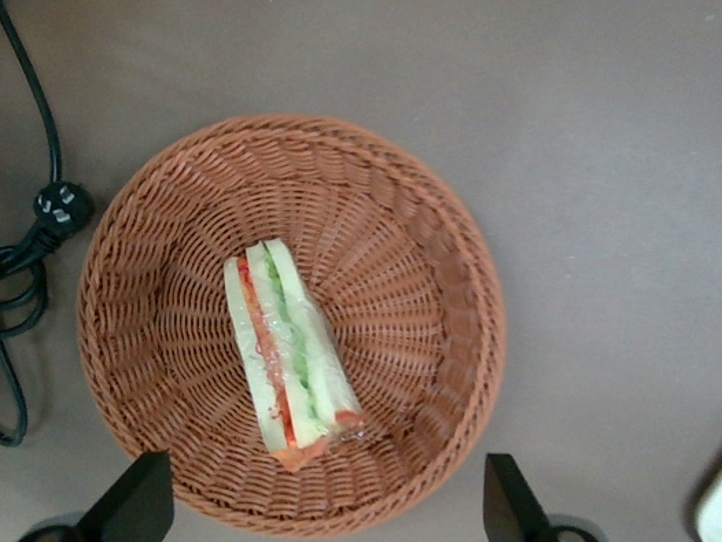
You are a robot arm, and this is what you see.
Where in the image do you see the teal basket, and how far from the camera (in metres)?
I can't spot any teal basket.
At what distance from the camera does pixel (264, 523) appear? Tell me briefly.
Roughly 0.376 m from the viewpoint.
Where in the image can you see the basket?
(398, 284)
